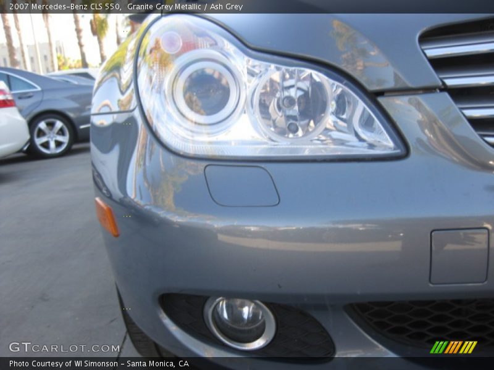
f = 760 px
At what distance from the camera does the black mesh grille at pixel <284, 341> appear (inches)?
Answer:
~46.5 inches.
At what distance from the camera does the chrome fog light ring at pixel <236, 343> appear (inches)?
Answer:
~46.9 inches.
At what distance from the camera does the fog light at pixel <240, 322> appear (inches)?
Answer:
~46.8 inches.
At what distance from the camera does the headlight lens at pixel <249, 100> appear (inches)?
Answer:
~46.1 inches.
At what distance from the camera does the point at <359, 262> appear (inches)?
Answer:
~42.3 inches.
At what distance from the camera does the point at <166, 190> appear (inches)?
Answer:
~44.4 inches.
